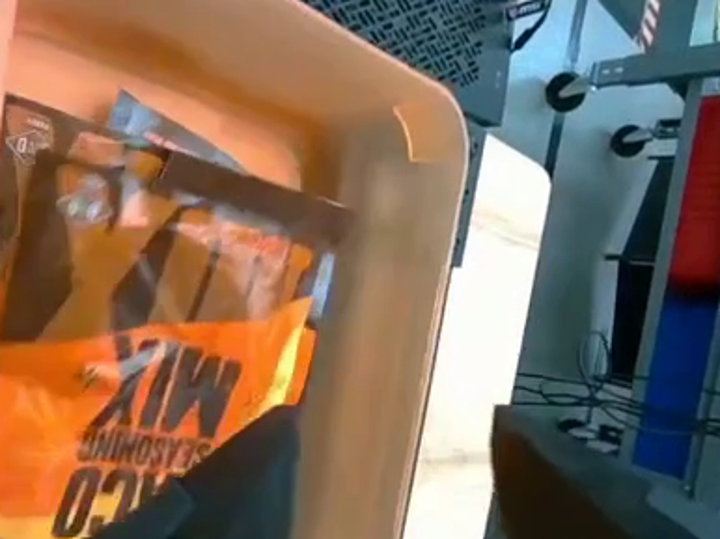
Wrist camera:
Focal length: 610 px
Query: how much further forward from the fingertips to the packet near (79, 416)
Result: 1.7 centimeters.
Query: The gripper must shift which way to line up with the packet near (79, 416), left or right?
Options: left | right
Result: left
